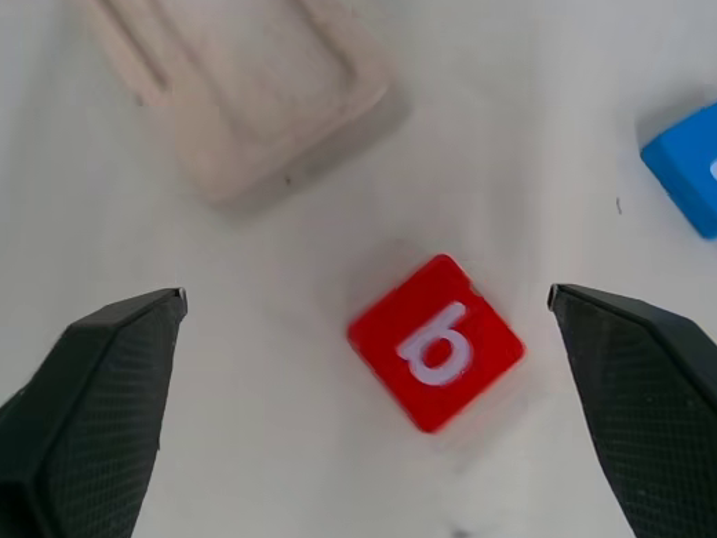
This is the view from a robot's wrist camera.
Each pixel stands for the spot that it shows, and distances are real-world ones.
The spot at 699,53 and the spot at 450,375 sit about 14 cm from each other.
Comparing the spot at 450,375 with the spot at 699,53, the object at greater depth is the spot at 699,53.
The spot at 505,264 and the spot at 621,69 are 8 cm apart.
